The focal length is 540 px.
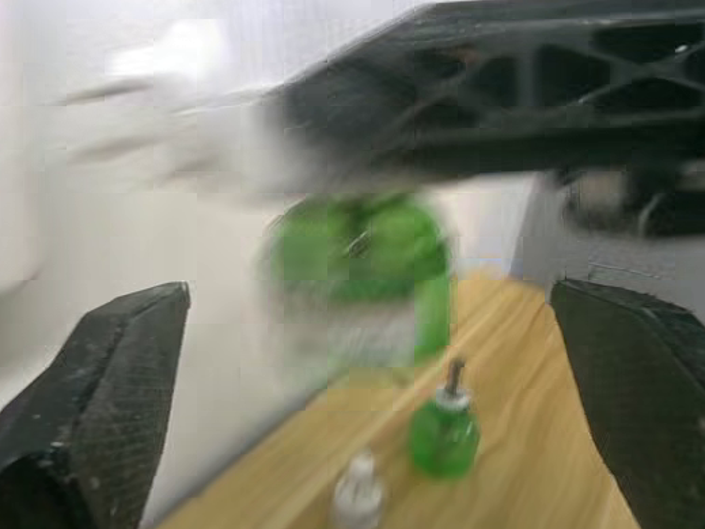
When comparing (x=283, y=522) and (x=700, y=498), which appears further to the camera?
(x=283, y=522)

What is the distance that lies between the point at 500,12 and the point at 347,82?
24mm

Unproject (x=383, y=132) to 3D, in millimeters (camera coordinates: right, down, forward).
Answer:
(4, -19, 78)

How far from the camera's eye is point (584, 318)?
3.56 inches

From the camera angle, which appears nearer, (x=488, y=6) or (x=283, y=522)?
(x=488, y=6)

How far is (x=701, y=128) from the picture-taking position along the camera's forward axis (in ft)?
0.270

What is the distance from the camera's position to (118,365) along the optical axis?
0.067 meters

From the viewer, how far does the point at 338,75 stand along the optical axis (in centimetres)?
7.6

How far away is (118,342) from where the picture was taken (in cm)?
6.9

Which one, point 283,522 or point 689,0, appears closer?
point 689,0

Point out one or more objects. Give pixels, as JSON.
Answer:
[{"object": "pale cap", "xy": [359, 495]}, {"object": "small green bottle", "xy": [443, 429]}]

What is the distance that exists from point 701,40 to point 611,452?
6.1 cm

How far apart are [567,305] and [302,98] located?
5.7cm

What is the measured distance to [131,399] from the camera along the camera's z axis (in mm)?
70

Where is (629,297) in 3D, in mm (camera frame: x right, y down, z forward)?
(43, 5, 85)

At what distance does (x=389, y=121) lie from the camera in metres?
0.077

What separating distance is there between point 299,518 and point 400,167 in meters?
0.275

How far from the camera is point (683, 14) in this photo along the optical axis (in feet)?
0.247
